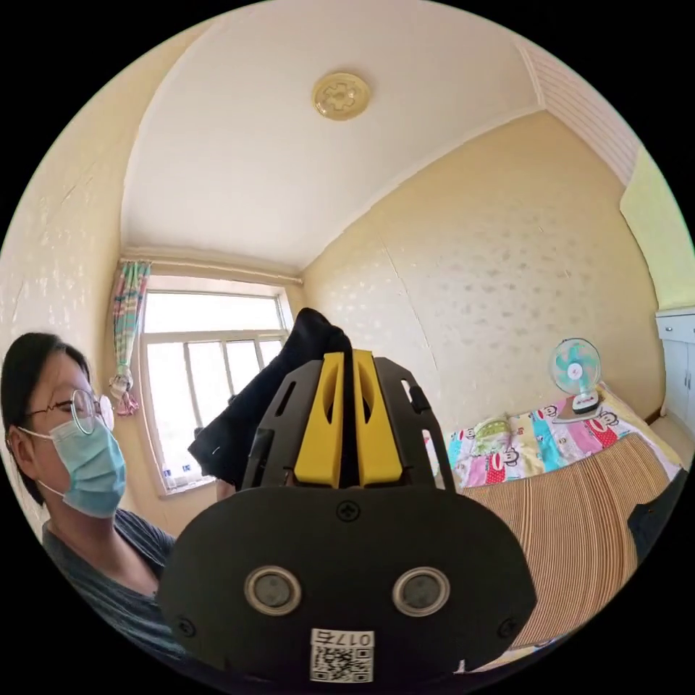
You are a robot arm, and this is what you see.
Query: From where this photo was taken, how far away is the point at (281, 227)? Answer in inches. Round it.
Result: 77 in
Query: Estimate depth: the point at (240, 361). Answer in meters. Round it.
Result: 2.01 m
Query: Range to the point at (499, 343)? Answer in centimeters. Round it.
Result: 134 cm
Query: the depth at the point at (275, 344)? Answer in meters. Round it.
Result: 2.39 m
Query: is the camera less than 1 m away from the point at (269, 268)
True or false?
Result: False
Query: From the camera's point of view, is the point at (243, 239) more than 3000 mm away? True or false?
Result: False
